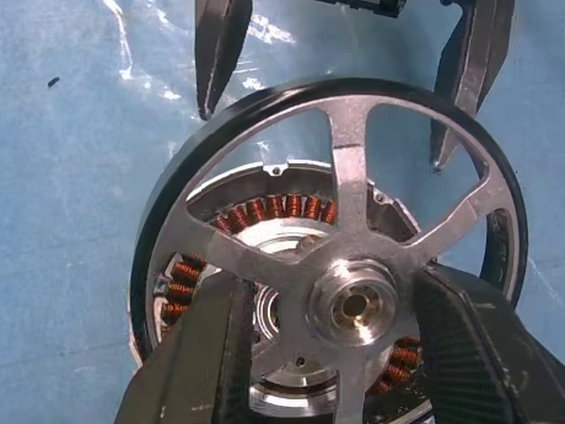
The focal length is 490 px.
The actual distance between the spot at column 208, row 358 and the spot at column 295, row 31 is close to 0.196 meters.
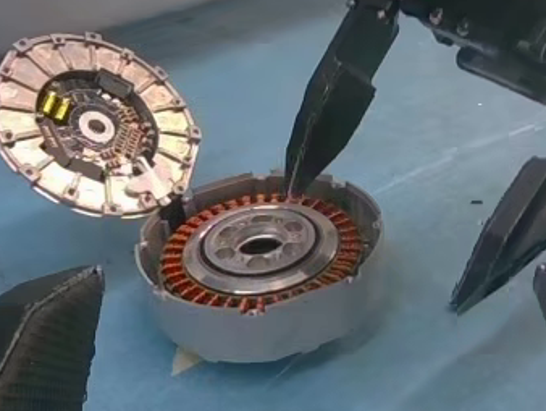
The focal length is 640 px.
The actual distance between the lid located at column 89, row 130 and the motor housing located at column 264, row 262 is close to 0.099 meters.
